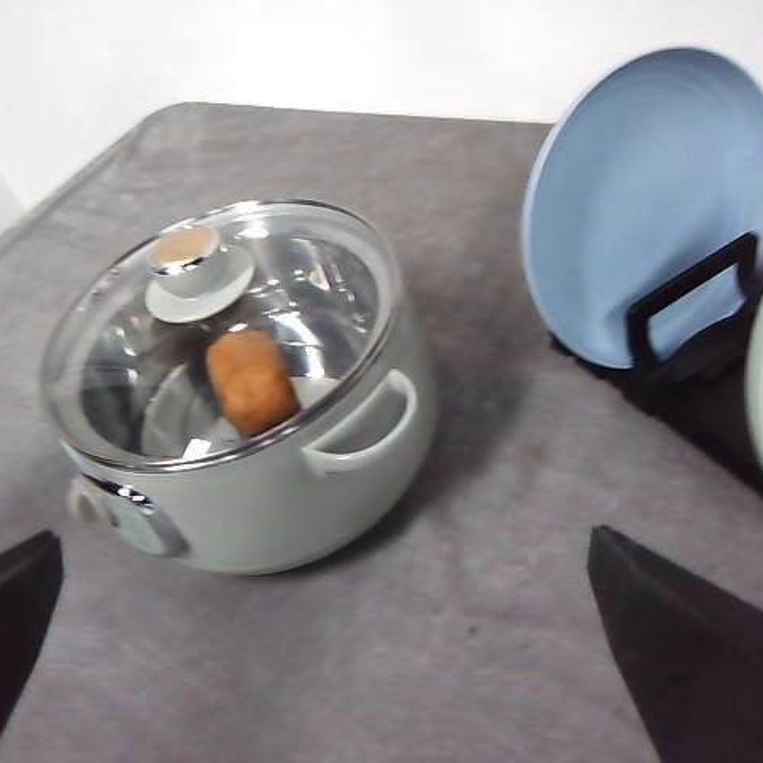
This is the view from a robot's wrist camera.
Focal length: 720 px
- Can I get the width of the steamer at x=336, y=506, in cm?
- Around 22.3cm.
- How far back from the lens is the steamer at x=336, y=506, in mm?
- Around 413mm.
